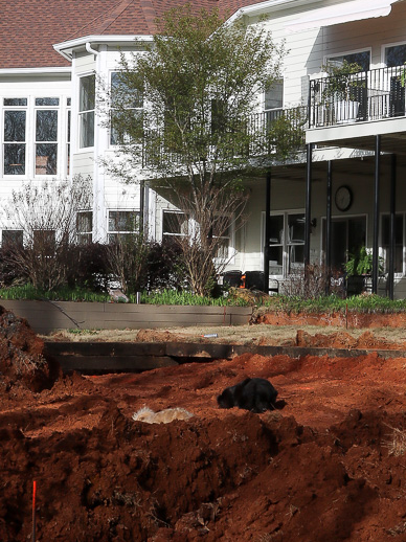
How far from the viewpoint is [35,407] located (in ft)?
28.9

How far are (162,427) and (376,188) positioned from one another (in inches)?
539

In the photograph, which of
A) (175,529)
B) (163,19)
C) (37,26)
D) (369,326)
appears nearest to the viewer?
(175,529)

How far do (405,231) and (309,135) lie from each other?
12.2 feet

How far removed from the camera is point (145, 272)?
814 inches

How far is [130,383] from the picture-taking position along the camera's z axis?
1102 cm

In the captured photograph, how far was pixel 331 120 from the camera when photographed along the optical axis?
22.2 m

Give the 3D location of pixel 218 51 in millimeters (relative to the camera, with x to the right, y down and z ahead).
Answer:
(329, -4787, 22622)

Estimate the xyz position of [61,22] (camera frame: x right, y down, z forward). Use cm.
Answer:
(-412, -721, 2996)

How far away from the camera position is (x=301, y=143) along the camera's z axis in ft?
74.5

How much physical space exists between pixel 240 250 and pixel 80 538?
20.8 metres

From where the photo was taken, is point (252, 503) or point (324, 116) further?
point (324, 116)

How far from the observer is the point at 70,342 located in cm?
1268

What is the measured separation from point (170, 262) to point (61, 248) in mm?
2969

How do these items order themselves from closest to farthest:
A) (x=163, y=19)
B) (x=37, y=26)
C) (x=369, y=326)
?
(x=369, y=326), (x=163, y=19), (x=37, y=26)

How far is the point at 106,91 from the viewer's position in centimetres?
2532

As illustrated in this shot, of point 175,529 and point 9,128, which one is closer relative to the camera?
point 175,529

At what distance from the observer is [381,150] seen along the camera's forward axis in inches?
834

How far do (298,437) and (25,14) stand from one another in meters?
26.5

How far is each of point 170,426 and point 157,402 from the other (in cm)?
319

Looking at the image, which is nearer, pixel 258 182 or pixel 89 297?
pixel 89 297

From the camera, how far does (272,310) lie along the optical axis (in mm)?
17073

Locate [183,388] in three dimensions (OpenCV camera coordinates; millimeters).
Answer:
(-197, 1198, 10452)
